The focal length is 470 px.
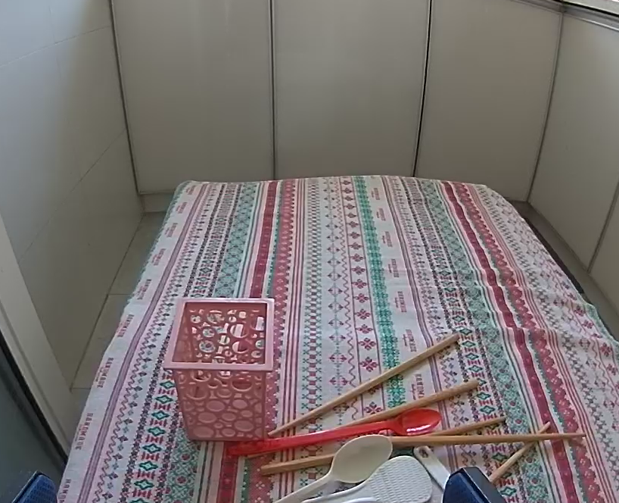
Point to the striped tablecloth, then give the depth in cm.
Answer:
(325,261), 61.8 cm

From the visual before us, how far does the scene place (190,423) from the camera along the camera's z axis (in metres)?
0.352

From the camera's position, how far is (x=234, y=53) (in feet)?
3.669

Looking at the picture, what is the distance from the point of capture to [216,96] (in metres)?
1.178

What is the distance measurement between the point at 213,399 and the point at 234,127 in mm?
1011

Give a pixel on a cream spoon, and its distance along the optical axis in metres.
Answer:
(337,471), 0.346 metres

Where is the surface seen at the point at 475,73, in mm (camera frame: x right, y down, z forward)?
(463, -504, 1176)

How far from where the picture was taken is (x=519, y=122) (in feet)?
4.113

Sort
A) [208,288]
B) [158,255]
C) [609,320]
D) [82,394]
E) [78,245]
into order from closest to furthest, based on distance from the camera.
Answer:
[208,288] < [158,255] < [82,394] < [78,245] < [609,320]

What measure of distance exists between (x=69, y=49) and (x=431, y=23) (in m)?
0.865

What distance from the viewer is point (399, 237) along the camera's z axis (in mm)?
680

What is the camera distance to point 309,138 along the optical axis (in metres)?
1.264

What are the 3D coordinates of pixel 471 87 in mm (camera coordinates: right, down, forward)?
(453, -469, 1198)

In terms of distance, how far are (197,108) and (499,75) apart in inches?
32.85

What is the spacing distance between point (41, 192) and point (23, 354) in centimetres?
39.7

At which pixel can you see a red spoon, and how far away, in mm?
(340, 433), 379 mm

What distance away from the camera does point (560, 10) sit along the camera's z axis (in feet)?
3.497

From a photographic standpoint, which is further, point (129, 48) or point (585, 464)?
point (129, 48)

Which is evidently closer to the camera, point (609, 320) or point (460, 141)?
point (609, 320)

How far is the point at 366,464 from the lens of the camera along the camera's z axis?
0.353 m

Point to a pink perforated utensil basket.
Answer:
[223, 365]
